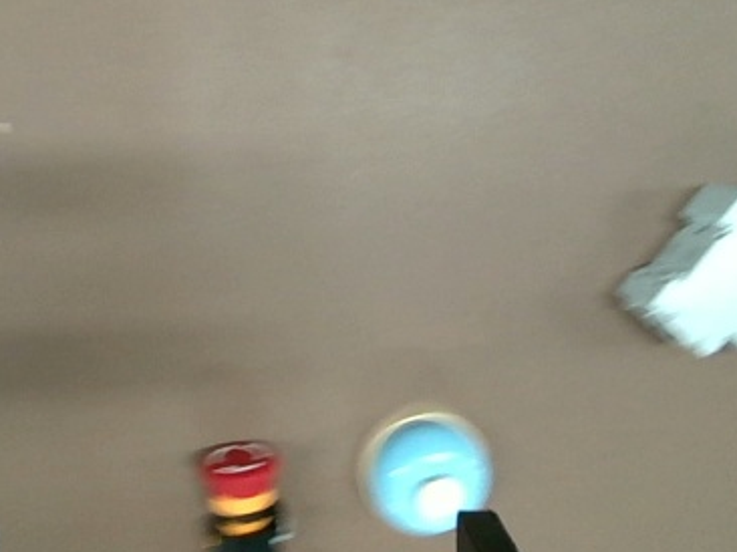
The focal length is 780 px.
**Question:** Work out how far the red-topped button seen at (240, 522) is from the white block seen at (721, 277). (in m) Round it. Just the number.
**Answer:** 0.27

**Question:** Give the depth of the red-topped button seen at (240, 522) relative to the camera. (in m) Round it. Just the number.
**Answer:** 0.39

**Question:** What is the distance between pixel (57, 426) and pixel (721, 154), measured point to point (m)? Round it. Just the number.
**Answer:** 0.37

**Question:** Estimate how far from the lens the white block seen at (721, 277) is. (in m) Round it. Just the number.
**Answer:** 0.40

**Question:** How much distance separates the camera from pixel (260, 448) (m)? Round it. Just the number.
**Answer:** 0.41

